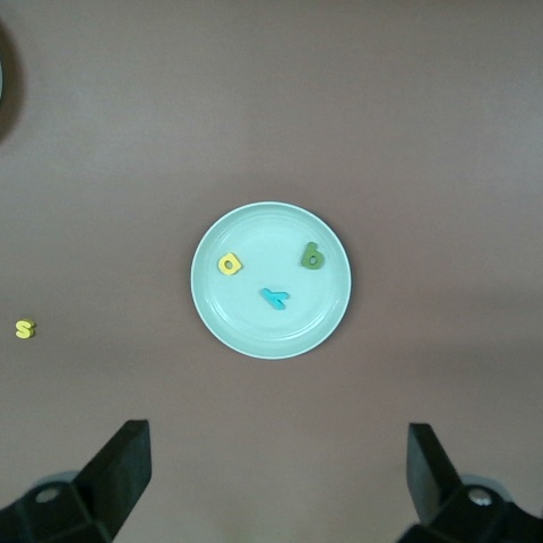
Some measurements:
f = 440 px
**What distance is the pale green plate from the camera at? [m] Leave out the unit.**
0.571

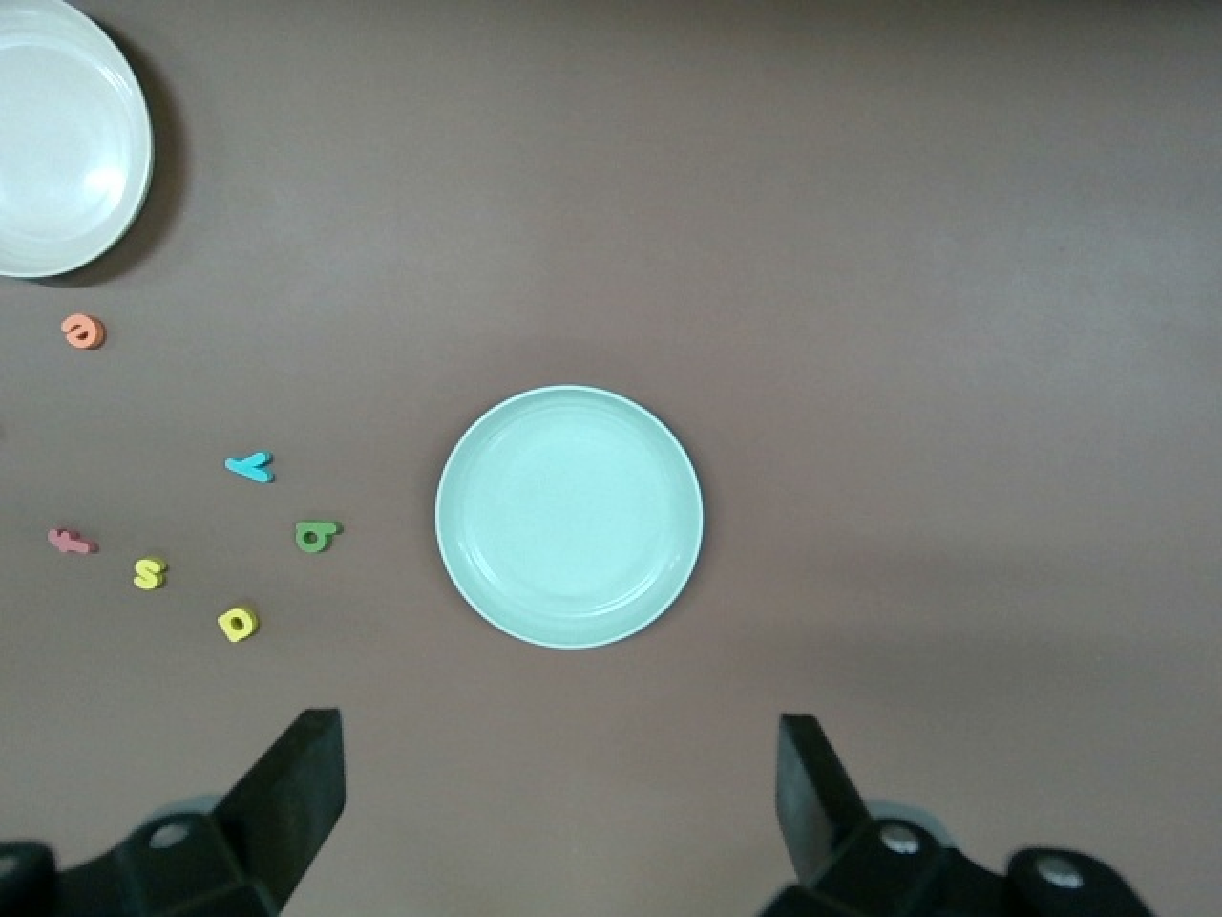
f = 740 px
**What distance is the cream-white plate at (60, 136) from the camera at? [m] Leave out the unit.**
0.544

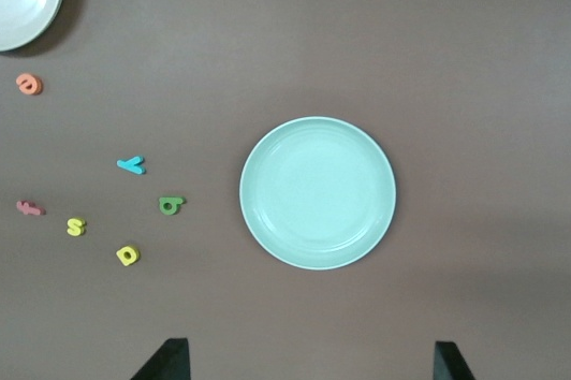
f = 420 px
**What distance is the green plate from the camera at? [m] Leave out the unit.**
0.547

